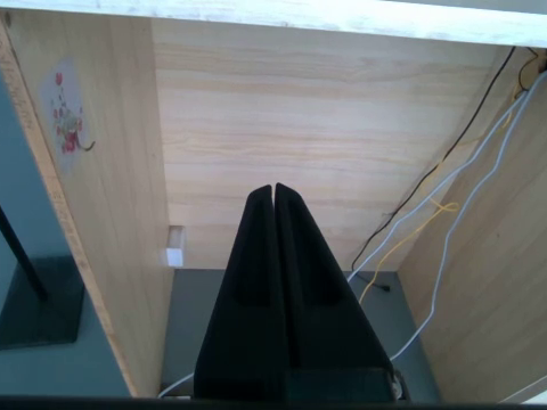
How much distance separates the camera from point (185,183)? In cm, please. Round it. Roughly 88 centimetres.
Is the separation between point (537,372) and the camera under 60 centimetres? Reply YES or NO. NO.
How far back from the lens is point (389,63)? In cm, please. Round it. Roughly 75 centimetres.
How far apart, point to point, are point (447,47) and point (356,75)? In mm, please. Roughly 174 millimetres.
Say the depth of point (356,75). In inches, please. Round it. Roughly 30 inches.
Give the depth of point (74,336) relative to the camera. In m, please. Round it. Roughly 0.90 metres.
